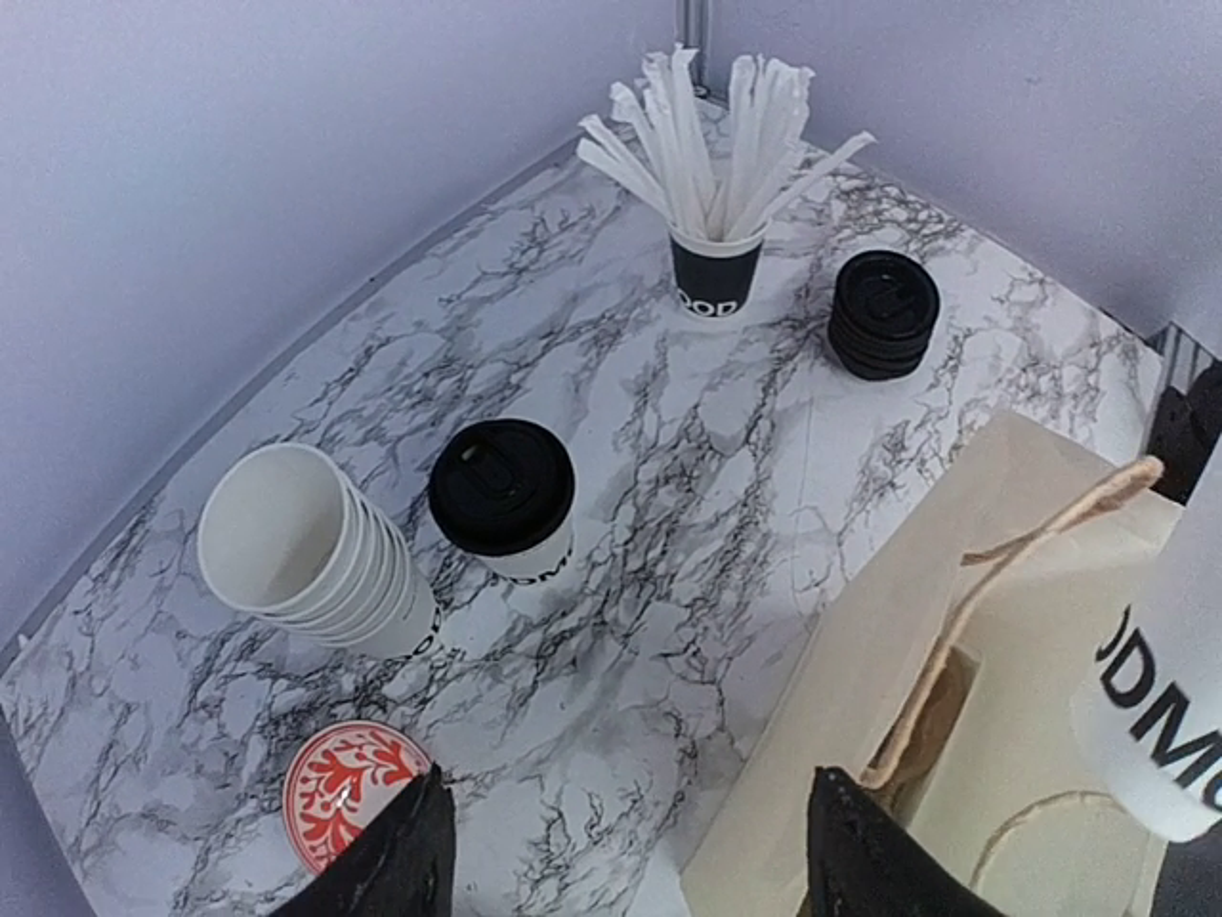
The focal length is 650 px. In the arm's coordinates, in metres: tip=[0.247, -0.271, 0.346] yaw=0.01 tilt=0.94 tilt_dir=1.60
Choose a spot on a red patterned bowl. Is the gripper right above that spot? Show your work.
Red patterned bowl: at (346, 774)
Going straight down, the gripper lands at: (649, 801)
Offset right in the image ≈ -0.206 m
Offset up in the image ≈ 0.008 m
Image right, in the arm's axes = (cos(yaw), sin(yaw)) = (cos(0.01), sin(0.01)) = (1.000, 0.010)
Image up, in the arm's axes = (-sin(yaw), cos(yaw)) = (-0.010, 1.000)
Move = offset right · image right + offset up · image up = -0.206 · (1.000, 0.010) + 0.008 · (-0.010, 1.000) = (-0.206, 0.006) m
Target = tip + move = (0.247, -0.271) + (-0.206, 0.006) = (0.041, -0.265) m
Distance to move = √((-0.206)² + 0.006²) = 0.206 m
Lined up (within 0.02 m)? 0.206 ≥ 0.02, so no
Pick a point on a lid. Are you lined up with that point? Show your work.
Lid: at (503, 482)
Going straight down, the gripper lands at: (649, 801)
Offset right in the image ≈ -0.079 m
Offset up in the image ≈ 0.177 m
Image right, in the arm's axes = (cos(yaw), sin(yaw)) = (cos(0.01), sin(0.01)) = (1.000, 0.010)
Image up, in the arm's axes = (-sin(yaw), cos(yaw)) = (-0.010, 1.000)
Move = offset right · image right + offset up · image up = -0.079 · (1.000, 0.010) + 0.177 · (-0.010, 1.000) = (-0.081, 0.176) m
Target = tip + move = (0.247, -0.271) + (-0.081, 0.176) = (0.166, -0.095) m
Distance to move = √((-0.081)² + 0.176²) = 0.194 m
Lined up (within 0.02 m)? 0.194 ≥ 0.02, so no
